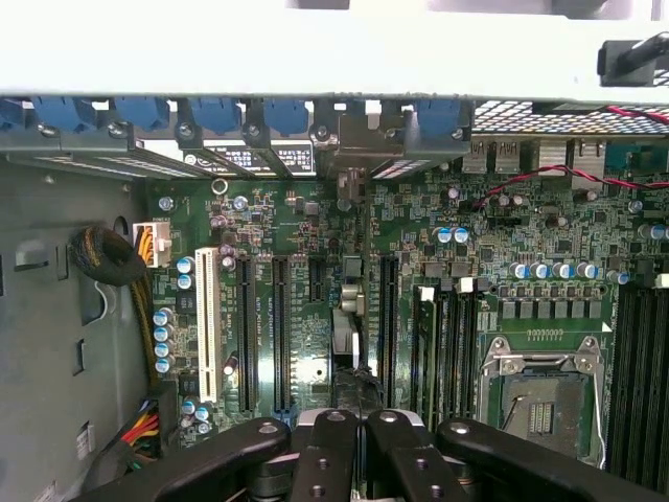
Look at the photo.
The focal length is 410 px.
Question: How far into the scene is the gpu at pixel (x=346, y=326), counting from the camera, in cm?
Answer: Approx. 17.8 cm

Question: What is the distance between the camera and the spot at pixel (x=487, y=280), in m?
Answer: Approx. 0.224 m

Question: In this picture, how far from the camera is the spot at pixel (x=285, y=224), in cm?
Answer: Approx. 23.3 cm

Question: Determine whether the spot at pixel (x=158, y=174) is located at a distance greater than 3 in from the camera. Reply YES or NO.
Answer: YES

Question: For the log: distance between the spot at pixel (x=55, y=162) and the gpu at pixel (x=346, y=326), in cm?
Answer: Approx. 12.6 cm

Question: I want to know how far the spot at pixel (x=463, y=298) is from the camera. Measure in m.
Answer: Approx. 0.235 m

